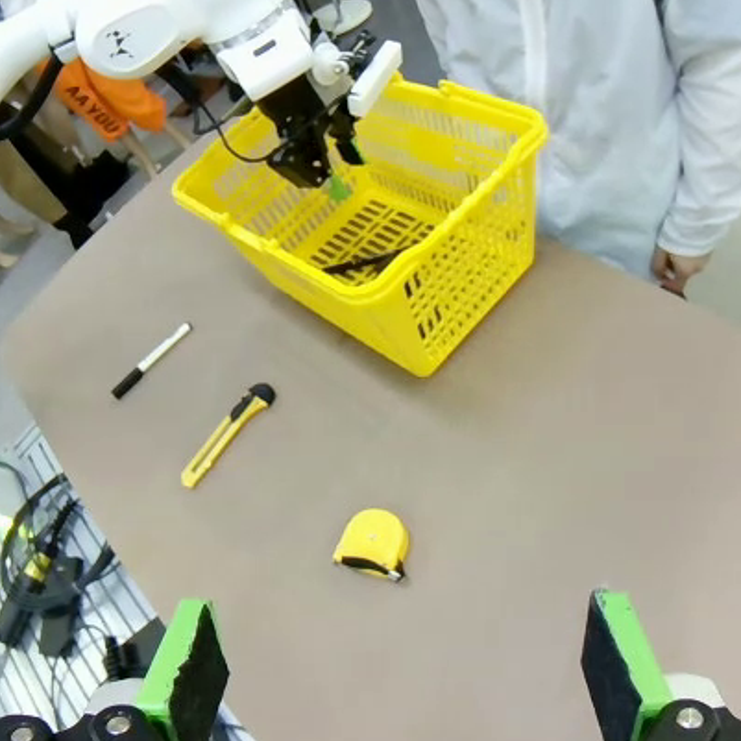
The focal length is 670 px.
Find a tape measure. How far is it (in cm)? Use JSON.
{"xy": [376, 544], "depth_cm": 58.7}
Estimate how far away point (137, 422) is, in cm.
78.8
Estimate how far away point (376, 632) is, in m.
0.57
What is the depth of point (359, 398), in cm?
70.6
